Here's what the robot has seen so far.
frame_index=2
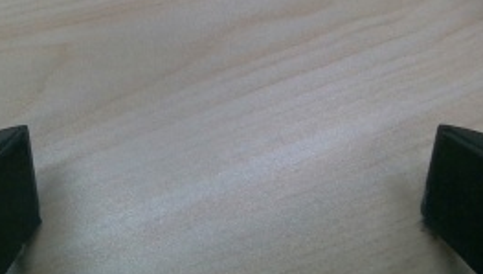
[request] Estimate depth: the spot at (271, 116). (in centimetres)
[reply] 11.1 cm.
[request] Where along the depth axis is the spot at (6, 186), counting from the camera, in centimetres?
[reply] 7.1 cm.
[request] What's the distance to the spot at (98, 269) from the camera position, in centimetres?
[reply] 8.9 cm.
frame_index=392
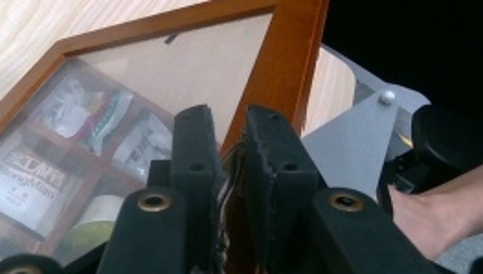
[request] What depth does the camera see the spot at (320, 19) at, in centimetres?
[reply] 18.1 cm.
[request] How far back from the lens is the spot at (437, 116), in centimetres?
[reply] 47.2 cm.
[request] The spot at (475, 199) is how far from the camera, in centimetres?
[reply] 34.6 cm.
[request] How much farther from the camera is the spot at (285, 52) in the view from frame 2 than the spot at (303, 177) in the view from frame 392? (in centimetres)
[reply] 4.0 cm.
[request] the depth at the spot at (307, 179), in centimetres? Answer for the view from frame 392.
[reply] 8.0 cm.
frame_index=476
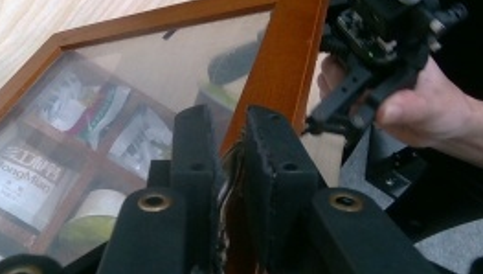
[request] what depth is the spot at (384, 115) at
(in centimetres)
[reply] 28.4 cm.
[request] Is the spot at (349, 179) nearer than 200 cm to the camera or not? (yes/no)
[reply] Yes.
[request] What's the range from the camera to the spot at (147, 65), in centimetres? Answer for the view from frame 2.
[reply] 11.3 cm.
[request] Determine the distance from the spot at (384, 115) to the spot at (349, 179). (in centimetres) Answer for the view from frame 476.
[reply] 128.1 cm.
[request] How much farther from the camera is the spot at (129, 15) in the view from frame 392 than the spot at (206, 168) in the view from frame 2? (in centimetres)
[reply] 30.2 cm.
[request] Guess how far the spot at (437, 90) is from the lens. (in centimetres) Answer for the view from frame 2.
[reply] 12.1 cm.
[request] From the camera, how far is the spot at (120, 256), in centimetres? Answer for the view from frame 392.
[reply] 5.9 cm.
